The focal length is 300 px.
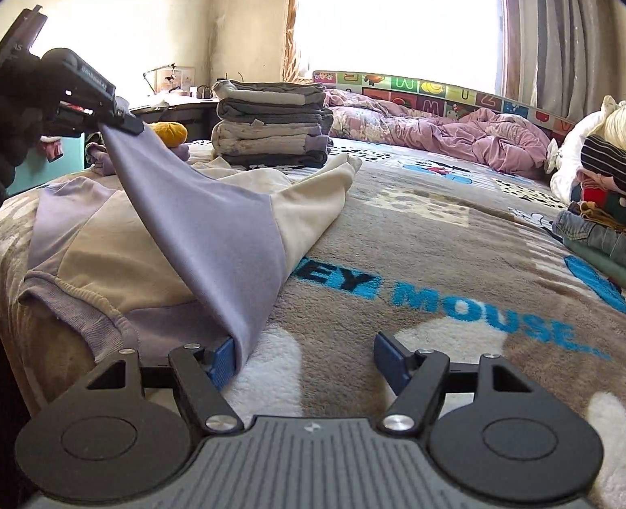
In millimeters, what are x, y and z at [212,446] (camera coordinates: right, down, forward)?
(-19, 37, 47)

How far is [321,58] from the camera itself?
174.8 cm

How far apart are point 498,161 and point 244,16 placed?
2.059 m

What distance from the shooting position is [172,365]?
0.259 ft

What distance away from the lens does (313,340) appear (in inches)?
6.18

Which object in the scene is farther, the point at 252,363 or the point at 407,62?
the point at 407,62

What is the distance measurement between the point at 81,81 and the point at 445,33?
2.037m

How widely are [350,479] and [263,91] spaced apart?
2.115ft

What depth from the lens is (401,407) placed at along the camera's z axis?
0.202 feet

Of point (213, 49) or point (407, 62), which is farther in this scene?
point (213, 49)

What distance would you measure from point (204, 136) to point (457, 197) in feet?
7.445

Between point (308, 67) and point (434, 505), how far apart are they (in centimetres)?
223.2

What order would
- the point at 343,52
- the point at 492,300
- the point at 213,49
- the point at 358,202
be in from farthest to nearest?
the point at 213,49 → the point at 343,52 → the point at 358,202 → the point at 492,300

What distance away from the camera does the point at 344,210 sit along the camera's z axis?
1.142ft

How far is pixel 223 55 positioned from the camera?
1.954 meters

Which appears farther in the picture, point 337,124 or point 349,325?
point 337,124

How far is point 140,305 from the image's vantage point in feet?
0.536

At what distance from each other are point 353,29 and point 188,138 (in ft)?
4.950

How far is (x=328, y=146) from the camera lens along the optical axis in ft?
2.043

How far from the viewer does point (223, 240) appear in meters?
0.163

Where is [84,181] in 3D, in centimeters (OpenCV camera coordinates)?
(-39.3, -13.0, 39.9)

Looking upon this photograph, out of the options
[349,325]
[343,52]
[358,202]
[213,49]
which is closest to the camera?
[349,325]

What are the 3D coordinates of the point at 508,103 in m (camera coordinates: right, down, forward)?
(1.107, -0.867, 1.285)
